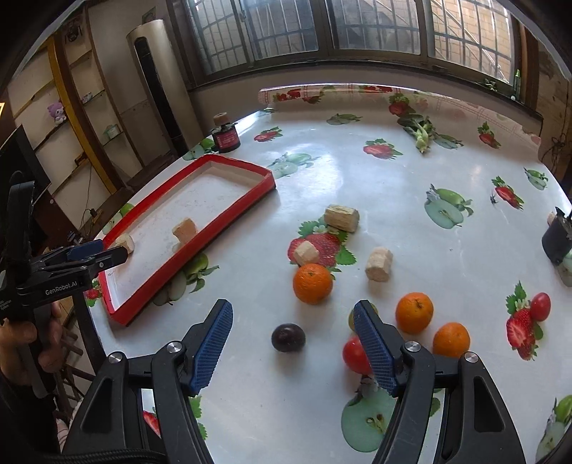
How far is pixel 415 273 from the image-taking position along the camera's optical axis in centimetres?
19.9

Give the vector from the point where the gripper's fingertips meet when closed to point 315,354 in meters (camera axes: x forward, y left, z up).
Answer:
(0.041, -0.019, -0.056)

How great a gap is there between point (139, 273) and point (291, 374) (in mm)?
252

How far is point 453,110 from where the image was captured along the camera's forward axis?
1.245ft

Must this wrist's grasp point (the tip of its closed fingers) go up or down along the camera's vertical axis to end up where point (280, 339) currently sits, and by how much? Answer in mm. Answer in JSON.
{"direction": "down", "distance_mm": 38}

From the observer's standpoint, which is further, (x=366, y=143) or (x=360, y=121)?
(x=360, y=121)

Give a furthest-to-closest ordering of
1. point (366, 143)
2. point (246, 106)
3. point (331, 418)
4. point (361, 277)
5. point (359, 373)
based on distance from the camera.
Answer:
point (246, 106), point (366, 143), point (361, 277), point (359, 373), point (331, 418)

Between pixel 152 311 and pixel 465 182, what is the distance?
1.638ft

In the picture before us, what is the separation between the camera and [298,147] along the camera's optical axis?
1.335 ft

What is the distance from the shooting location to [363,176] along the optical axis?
31.2 cm

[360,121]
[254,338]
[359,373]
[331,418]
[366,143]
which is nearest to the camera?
[331,418]

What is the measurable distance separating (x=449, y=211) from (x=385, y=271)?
0.156m

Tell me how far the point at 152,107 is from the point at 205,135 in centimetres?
70.2

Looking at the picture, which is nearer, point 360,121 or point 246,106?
point 360,121

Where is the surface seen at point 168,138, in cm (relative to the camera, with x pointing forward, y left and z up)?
(163.7, 114.3, 99.8)

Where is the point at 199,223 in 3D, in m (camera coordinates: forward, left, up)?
(0.304, 0.136, 0.033)

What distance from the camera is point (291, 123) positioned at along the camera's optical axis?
0.512m

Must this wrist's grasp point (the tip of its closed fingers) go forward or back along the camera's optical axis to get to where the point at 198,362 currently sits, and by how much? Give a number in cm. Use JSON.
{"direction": "back", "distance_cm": 6.1}

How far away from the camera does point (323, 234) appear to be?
0.253m

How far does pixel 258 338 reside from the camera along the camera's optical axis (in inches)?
7.37

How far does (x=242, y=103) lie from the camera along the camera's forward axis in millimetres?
1525

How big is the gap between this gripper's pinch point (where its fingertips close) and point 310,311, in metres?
0.073

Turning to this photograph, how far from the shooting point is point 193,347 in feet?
0.244

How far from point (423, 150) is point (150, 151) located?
89.41 inches

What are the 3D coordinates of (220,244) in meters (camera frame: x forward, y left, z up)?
(0.272, 0.091, 0.002)

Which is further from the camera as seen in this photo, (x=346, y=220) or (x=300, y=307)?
(x=346, y=220)

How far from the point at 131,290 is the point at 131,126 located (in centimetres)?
210.4
